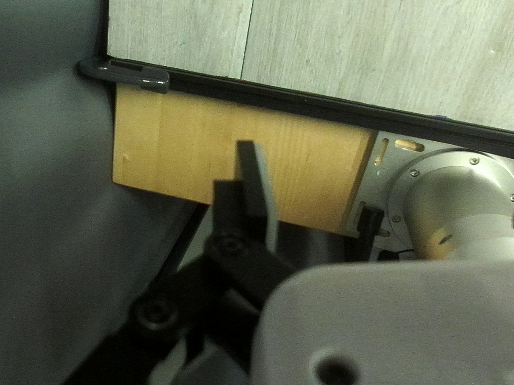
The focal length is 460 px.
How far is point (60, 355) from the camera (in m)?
0.545
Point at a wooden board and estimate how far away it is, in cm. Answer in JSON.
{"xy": [179, 129], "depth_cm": 54.5}
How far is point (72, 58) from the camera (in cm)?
48.7
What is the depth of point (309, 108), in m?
0.485
